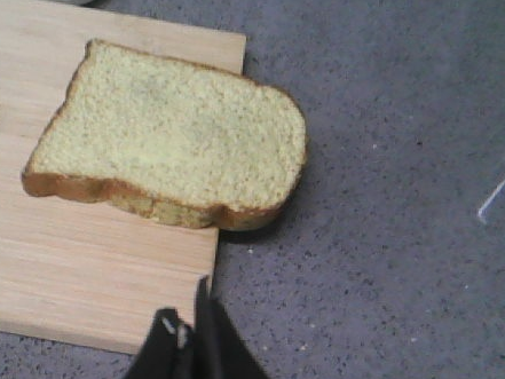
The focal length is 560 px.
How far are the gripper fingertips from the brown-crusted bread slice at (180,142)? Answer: 7.9 inches
